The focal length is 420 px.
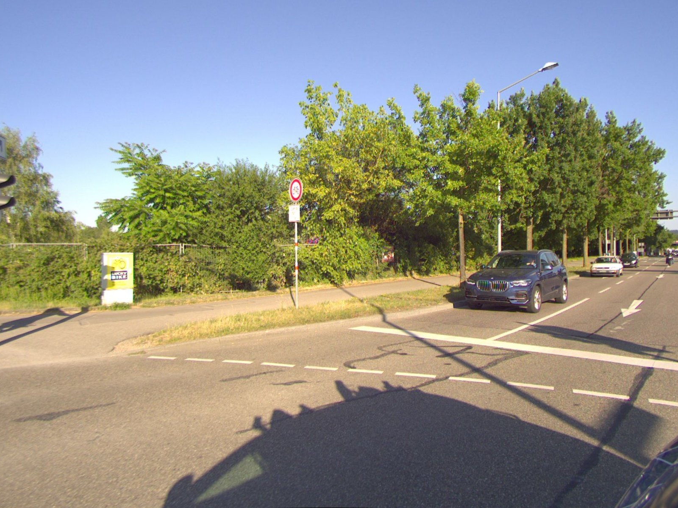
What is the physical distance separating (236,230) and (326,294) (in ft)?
16.0

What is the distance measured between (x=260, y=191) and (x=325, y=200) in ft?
9.34

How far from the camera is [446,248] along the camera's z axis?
2721 cm

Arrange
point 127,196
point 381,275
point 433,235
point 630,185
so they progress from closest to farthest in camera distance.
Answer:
1. point 127,196
2. point 381,275
3. point 433,235
4. point 630,185

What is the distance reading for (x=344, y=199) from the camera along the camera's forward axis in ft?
68.9

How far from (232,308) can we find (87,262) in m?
7.18

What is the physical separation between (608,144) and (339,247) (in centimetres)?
3309

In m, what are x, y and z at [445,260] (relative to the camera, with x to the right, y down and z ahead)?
(6.93, 0.43, 27.40)

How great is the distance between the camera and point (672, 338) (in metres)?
7.48

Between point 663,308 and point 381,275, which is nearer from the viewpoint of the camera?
point 663,308

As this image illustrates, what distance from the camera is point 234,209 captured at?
1683cm

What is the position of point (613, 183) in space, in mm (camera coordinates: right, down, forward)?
(23305, -5785, 36131)

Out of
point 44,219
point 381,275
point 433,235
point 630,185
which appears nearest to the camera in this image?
point 381,275

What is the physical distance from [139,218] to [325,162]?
7345 millimetres

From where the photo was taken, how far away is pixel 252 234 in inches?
662

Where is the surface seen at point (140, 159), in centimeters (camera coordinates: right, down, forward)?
(-828, -379, 1736)

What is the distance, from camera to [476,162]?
16598mm

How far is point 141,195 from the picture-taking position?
1648 cm

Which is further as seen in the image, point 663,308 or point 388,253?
point 388,253

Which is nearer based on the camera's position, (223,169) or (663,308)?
(663,308)

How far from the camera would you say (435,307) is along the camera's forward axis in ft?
41.2

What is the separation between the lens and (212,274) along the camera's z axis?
1659 cm

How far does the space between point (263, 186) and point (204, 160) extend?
127 inches
